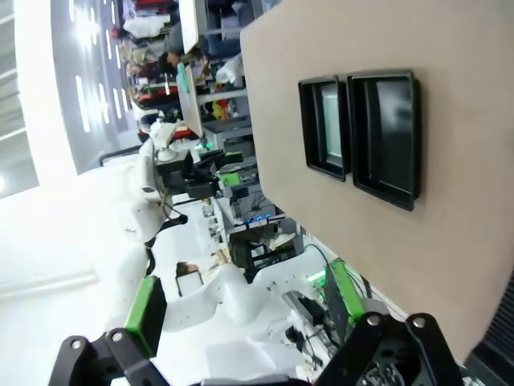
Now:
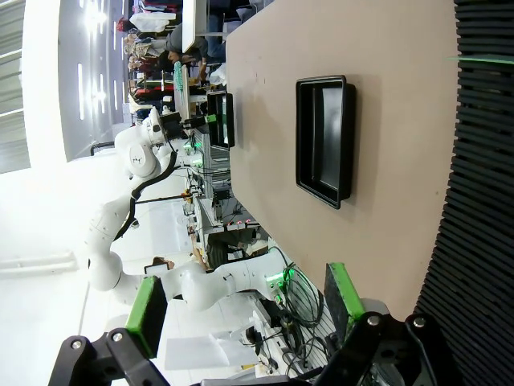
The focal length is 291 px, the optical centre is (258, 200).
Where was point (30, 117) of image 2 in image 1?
[34, 135]
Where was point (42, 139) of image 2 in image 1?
[49, 156]
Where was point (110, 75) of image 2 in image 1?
[109, 85]
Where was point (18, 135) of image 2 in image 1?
[22, 155]
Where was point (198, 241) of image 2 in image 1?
[221, 242]
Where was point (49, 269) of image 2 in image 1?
[70, 285]
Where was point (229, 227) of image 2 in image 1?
[250, 225]
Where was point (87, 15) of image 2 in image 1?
[79, 28]
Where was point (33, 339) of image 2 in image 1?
hidden
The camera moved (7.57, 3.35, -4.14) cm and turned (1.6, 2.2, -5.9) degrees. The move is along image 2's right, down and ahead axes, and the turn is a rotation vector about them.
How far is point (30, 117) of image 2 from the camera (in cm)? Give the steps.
Same point in image 1: (34, 135)
Lens distortion: too large to triangulate
Depth by eye ≈ 307.1 cm
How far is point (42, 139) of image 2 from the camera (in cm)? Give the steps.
Same point in image 1: (49, 156)
Lens distortion: too large to triangulate
Depth by eye ≈ 326.4 cm
